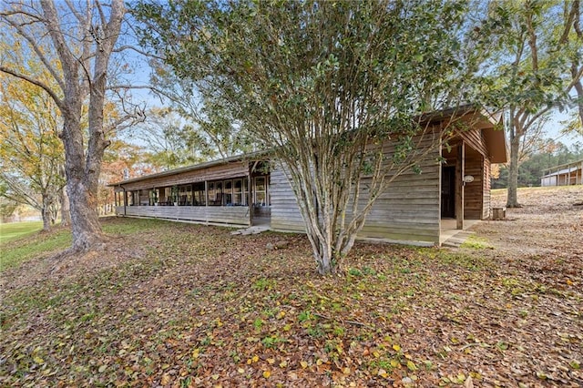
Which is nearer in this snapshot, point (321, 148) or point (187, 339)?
point (187, 339)

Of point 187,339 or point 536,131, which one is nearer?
point 187,339

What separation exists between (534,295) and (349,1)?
4220mm

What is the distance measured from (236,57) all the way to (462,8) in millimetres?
2773

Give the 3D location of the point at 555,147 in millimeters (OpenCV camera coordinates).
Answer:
(23719, -4219, 22797)

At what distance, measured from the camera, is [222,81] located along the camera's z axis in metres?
3.72

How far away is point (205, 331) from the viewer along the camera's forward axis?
2.88m

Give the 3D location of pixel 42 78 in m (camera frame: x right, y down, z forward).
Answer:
(-11.10, -5.14, 11.30)

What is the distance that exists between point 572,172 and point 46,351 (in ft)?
113

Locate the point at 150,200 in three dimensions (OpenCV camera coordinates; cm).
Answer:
(-1167, 57, 2102)

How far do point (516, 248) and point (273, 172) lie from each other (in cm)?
699

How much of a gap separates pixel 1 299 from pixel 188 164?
815 inches

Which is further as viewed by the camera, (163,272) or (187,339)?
(163,272)

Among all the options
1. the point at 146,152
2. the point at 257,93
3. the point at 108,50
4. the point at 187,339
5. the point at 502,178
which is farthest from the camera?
the point at 502,178

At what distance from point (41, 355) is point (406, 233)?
6.64m

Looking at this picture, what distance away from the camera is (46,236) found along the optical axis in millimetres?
11609

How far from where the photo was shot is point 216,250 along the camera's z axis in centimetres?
670

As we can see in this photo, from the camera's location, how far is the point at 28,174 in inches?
491

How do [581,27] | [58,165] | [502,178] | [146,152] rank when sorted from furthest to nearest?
[502,178] → [146,152] → [58,165] → [581,27]

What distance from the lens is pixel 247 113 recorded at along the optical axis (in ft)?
12.2

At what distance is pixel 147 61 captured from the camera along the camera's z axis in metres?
6.72

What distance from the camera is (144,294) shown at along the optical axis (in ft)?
13.6

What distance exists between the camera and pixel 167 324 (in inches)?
124
